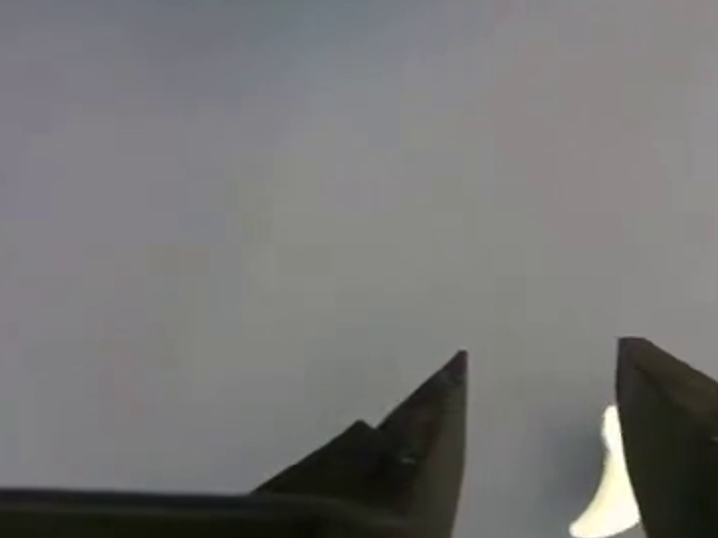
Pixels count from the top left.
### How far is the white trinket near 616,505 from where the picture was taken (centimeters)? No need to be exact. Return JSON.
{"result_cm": 13}

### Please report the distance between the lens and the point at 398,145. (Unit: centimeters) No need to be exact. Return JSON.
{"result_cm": 15}

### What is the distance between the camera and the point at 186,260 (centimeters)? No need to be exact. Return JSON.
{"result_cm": 14}

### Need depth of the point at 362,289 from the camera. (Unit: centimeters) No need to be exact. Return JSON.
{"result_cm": 14}

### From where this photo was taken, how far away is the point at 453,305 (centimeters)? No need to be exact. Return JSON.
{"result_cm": 14}

